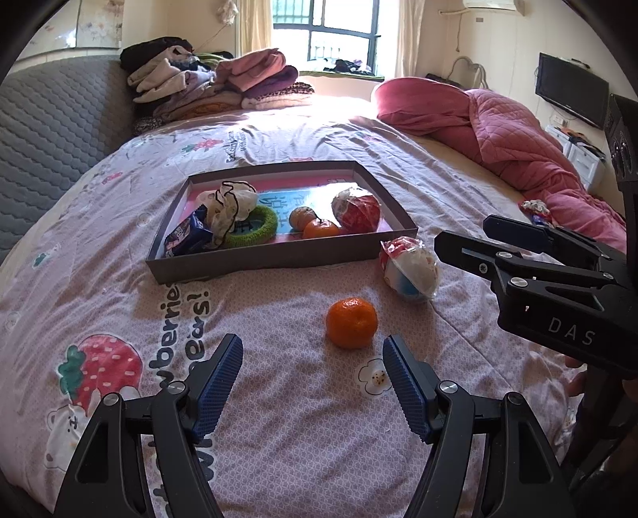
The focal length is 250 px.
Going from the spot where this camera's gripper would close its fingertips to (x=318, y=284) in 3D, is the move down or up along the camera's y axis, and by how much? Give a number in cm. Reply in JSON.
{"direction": "up", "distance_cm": 2.4}

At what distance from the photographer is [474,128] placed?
1.884 feet

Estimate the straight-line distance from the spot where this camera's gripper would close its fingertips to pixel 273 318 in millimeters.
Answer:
82

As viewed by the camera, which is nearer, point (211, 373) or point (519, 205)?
point (211, 373)

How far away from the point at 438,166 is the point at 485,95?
622 mm

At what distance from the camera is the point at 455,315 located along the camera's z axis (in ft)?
0.691

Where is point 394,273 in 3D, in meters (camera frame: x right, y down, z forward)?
(0.070, 0.000, 0.211)

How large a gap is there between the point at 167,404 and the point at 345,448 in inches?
4.96

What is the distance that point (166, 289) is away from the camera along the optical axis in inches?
8.99

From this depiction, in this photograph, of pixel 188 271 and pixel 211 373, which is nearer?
pixel 211 373

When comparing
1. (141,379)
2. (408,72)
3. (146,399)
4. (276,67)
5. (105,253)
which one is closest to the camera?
(146,399)

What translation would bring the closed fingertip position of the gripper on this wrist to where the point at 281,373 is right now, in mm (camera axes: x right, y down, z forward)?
(-25, 40, 41)

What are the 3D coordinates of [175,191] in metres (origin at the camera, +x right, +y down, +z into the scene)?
(-0.247, -0.145, 0.369)

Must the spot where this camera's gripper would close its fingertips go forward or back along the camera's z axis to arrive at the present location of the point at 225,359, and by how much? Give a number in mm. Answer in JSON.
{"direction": "back", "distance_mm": 37}

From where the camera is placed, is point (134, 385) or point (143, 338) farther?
point (143, 338)

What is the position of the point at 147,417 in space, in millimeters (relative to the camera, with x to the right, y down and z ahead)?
(-56, 48, 58)

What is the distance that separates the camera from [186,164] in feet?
1.504

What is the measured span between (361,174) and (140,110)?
4.317 ft

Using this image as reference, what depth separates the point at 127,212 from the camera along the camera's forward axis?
326mm

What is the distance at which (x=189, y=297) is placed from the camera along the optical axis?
222mm

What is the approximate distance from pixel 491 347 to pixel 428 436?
0.597 ft

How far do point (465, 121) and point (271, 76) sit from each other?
0.907 metres

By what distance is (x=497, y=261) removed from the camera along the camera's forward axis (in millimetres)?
89

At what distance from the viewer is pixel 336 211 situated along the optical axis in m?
0.277

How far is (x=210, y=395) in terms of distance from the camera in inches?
2.94

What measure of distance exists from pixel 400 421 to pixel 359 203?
215mm

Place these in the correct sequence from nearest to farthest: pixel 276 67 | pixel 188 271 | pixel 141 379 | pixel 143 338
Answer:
pixel 141 379
pixel 143 338
pixel 188 271
pixel 276 67
